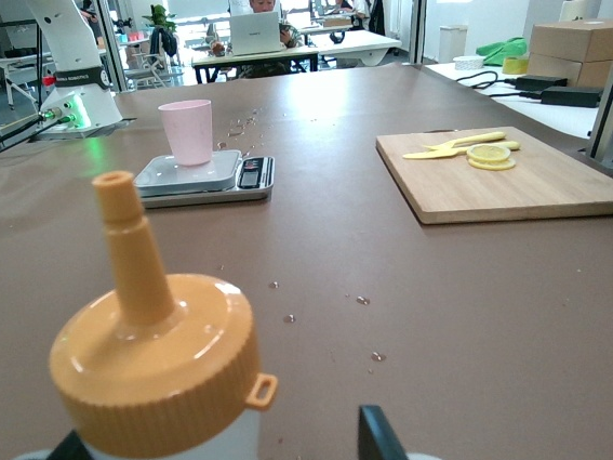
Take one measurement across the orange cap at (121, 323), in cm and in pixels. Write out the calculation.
Real span ≈ 4.6 cm
Endpoints: (50, 358), (215, 278)
Apparent span = √((215 − 50)² + (358 − 278)²) = 183 px
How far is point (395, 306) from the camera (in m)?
0.356
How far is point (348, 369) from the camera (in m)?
0.300
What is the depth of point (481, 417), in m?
0.256
